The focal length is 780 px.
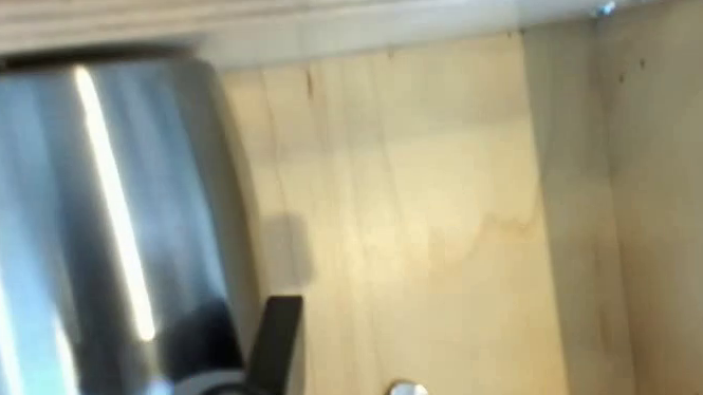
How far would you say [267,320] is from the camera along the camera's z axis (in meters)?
0.141

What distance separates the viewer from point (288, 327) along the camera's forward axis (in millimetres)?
139

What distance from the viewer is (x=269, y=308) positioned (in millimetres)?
146

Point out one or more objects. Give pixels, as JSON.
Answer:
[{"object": "shiny metal cylinder", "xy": [32, 256]}]

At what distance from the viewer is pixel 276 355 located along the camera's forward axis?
0.426 ft
